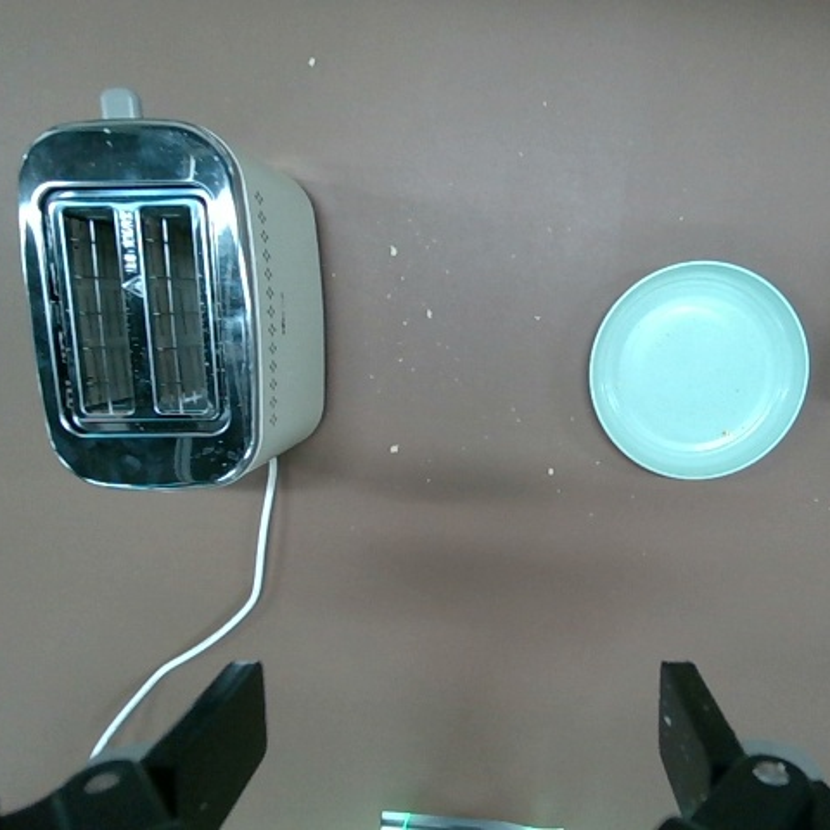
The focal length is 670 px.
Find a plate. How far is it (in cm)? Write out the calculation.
Position in the image: (699, 358)
Edge pixels: (590, 370), (808, 370)
Size in the image = 808 - 590 = 218 px
Real size ≈ 19.9 cm
Depth = focal length · real size / size in the image = 670 · 19.9 / 218 = 61.2 cm
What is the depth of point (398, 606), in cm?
67.5
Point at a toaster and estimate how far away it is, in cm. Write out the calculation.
Position in the image: (173, 260)
Edge pixels: (161, 120), (186, 485)
Size in the image = √((186 - 161)² + (485 - 120)²) = 366 px
Real size ≈ 24.3 cm
Depth = focal length · real size / size in the image = 670 · 24.3 / 366 = 44.5 cm
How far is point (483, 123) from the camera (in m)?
0.598
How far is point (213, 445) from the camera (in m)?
0.463
